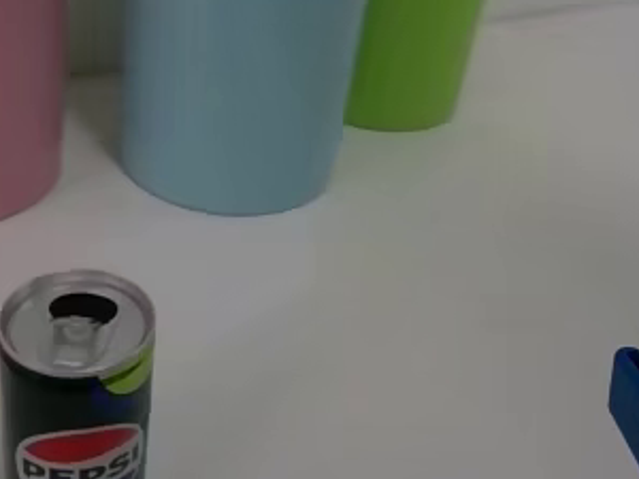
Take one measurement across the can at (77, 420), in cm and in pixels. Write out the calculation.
True size ≈ 4.9 cm
Endpoints: (3, 420), (148, 420)
Size in the image = 148 - 3 = 145 px
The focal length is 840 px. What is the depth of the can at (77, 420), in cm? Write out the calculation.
Depth = focal length × true size / size in the image = 840 × 4.9 / 145 = 28.4 cm
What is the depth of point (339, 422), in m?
0.392
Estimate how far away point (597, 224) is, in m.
0.582
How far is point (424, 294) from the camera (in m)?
0.488
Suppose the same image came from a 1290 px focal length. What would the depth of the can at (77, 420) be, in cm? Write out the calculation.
Depth = focal length × true size / size in the image = 1290 × 4.9 / 145 = 43.6 cm
